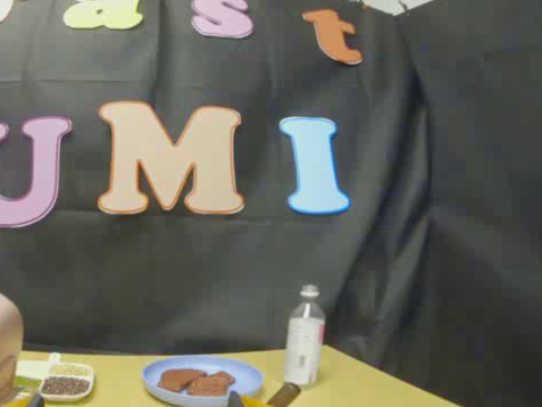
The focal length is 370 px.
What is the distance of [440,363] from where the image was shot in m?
0.996

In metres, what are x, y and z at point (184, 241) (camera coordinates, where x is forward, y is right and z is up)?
(0.920, -0.217, -0.110)

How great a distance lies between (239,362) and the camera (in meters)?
0.637

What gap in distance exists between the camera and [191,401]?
17.81 inches

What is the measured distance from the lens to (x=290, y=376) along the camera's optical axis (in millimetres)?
593

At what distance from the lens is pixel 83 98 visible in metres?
0.858

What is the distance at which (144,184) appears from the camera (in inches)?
35.49

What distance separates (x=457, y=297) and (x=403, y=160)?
527mm

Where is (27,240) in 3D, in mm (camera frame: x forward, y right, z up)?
(745, -572, -89)

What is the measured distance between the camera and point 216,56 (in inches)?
41.73

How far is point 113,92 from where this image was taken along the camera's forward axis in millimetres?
897

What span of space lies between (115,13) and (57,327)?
41.95 inches

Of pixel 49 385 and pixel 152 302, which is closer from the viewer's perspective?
pixel 49 385

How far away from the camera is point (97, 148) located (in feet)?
2.810

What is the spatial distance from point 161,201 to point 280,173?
0.354m

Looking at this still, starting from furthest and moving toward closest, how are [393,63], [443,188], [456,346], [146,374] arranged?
1. [393,63]
2. [443,188]
3. [456,346]
4. [146,374]

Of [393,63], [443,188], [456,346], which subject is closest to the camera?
[456,346]

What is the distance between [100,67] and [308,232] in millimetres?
783

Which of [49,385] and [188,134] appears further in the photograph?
[188,134]

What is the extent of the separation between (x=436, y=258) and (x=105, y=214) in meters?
1.022

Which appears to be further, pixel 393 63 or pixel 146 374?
pixel 393 63

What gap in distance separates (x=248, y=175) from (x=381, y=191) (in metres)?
0.428

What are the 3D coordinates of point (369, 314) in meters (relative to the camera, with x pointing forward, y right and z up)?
(1.078, 0.322, -0.365)
